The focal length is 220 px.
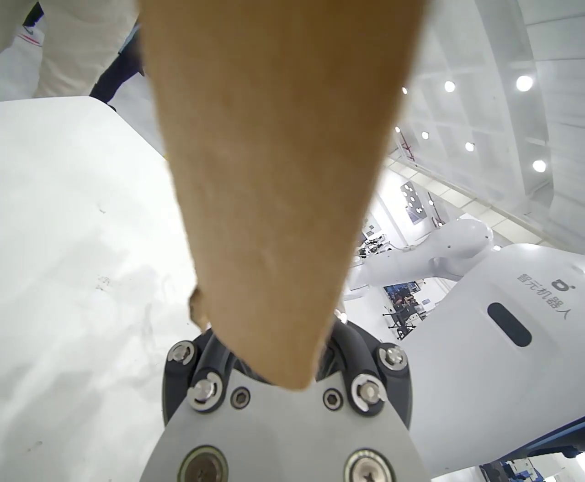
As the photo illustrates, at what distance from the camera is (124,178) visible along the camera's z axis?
0.434m

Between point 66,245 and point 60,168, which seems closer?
point 66,245

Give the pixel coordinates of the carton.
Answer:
[279,182]

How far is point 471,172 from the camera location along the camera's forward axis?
529.5 cm

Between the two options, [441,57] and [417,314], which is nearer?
[441,57]

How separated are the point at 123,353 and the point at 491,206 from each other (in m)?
7.423

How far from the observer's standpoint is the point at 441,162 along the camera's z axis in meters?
5.877

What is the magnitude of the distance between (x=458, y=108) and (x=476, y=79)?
76.2cm

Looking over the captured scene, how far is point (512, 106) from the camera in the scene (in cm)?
368.2

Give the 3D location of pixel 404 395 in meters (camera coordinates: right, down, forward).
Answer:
(0.035, 0.044, 0.062)

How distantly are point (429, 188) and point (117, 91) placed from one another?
6.950 m

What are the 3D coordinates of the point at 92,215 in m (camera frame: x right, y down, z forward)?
(-0.311, -0.050, 0.339)

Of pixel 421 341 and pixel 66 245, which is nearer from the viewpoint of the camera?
pixel 66 245

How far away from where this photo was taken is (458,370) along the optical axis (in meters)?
0.305

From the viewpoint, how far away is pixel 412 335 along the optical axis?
405 millimetres

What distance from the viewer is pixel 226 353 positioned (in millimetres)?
70

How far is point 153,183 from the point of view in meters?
0.499

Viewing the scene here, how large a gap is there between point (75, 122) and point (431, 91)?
688.4 cm
